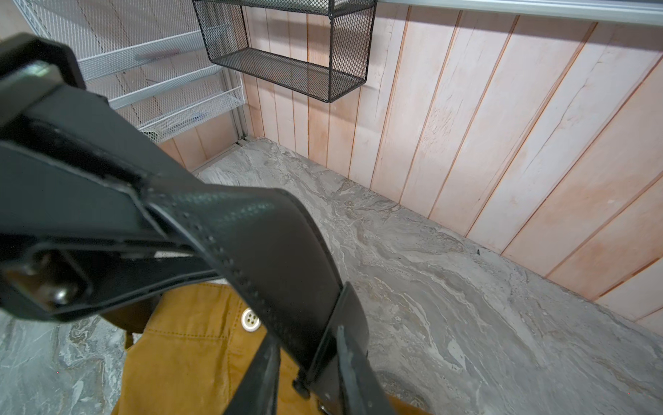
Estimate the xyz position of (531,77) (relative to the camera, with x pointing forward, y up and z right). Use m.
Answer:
(0.354, 0.165, 0.270)

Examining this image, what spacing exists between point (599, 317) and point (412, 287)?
28.4 cm

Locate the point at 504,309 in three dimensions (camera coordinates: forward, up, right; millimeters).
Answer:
(432, -156, 284)

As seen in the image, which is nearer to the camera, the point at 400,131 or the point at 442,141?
the point at 442,141

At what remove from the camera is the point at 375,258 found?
0.490 meters

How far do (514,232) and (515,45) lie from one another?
0.938ft

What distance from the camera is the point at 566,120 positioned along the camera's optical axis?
0.356 metres

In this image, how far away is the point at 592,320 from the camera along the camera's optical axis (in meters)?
0.427

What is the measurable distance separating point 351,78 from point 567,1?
0.868ft

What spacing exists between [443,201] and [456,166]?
82 mm

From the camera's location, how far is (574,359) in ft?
1.275

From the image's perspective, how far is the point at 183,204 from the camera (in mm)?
67

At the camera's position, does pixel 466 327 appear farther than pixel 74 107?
Yes

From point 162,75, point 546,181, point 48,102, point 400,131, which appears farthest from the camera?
point 162,75

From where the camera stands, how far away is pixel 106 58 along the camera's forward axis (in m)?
0.442

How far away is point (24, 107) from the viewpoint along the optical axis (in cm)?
5.8

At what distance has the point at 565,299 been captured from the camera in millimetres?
448
